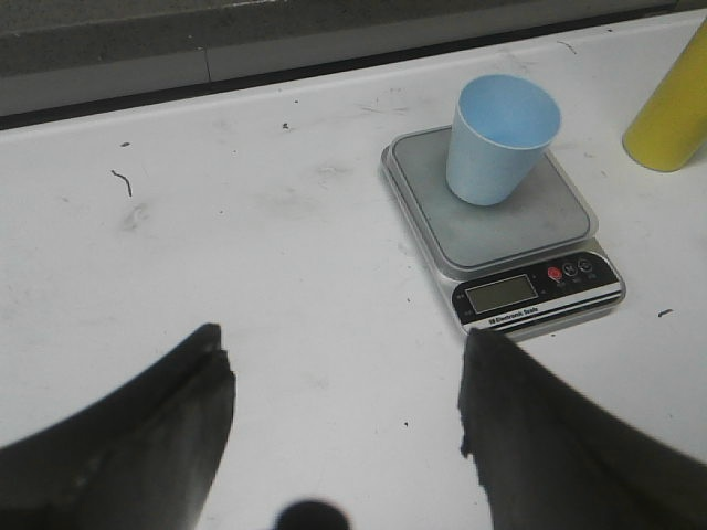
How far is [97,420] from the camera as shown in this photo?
0.078 meters

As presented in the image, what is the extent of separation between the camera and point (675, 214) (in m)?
0.508

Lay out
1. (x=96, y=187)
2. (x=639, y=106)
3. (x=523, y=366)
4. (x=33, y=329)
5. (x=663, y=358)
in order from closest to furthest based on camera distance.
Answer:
(x=523, y=366) < (x=33, y=329) < (x=663, y=358) < (x=96, y=187) < (x=639, y=106)

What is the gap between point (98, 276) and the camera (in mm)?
422

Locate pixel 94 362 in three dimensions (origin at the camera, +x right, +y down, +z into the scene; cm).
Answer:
(-18.3, 8.6, 38.6)

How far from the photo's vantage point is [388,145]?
526mm

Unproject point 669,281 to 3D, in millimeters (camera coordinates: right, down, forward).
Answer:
(270, 35, 467)

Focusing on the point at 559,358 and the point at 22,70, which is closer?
the point at 559,358

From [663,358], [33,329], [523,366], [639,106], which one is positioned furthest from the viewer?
[639,106]

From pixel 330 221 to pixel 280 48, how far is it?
0.190 meters

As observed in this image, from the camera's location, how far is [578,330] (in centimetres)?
43.3

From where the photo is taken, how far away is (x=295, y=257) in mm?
447

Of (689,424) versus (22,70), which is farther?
(22,70)

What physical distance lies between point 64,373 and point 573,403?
15.08 inches

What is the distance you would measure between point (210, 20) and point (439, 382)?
355 mm

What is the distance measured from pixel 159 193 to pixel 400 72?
0.283 m

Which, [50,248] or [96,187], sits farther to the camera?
[96,187]

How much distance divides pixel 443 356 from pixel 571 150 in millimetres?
267

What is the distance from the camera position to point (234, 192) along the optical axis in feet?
1.569

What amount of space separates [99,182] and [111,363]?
0.550 feet

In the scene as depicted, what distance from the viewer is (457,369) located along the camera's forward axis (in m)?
0.406

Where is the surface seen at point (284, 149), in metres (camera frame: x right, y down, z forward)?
(-0.066, -0.086, 0.511)

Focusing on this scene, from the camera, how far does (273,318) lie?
41.6cm
